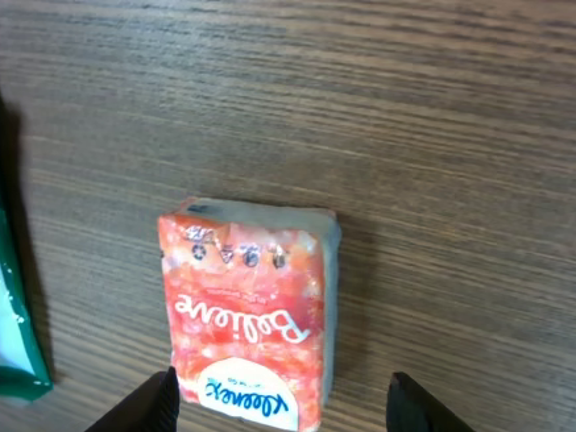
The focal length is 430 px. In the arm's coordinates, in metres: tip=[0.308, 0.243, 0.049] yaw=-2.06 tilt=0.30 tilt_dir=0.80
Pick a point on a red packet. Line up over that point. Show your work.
Red packet: pixel (249, 252)
Going straight down, the gripper lands at: (314, 318)
Offset right in the image ≈ -0.019 m
Offset up in the image ≈ 0.019 m
Image right, in the arm's axes = (cos(yaw), sin(yaw)) = (cos(-2.06), sin(-2.06)) = (-0.470, -0.883)
Image up, in the arm's axes = (-sin(yaw), cos(yaw)) = (0.883, -0.470)
Move = offset right · image right + offset up · image up = -0.019 · (-0.470, -0.883) + 0.019 · (0.883, -0.470) = (0.026, 0.008) m
New position = tip + move = (0.308, 0.243) + (0.026, 0.008) = (0.334, 0.251) m
Length of the move = √(0.026² + 0.008²) = 0.027 m
Lined up before the move (within 0.02 m)? 0.027 ≥ 0.02, so no
